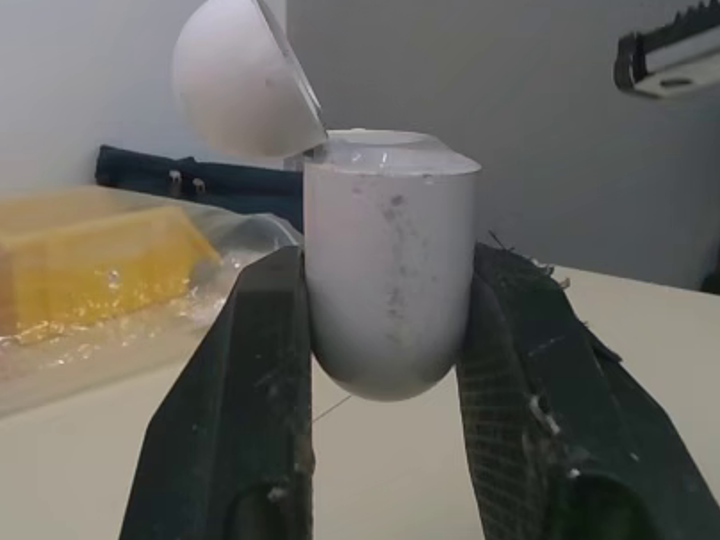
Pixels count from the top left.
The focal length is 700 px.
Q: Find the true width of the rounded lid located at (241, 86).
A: 15 millimeters
